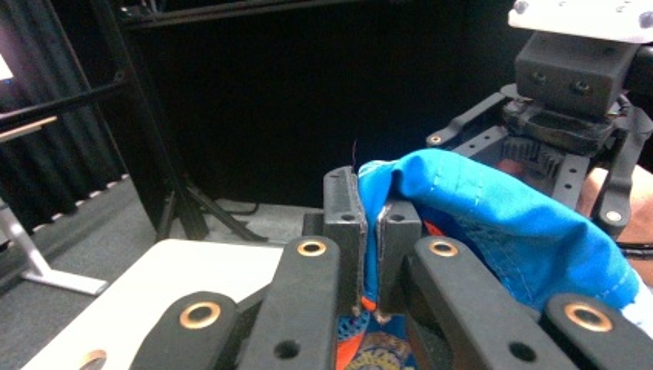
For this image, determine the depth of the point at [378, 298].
approx. 84 mm
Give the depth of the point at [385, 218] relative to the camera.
approx. 81 mm
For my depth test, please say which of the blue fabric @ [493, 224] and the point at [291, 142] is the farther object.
the point at [291, 142]
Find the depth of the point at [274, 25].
approx. 1258 mm
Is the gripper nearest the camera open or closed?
Closed
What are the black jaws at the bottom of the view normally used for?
Grasping and holding objects
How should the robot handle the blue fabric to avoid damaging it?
Gently, without yanking it
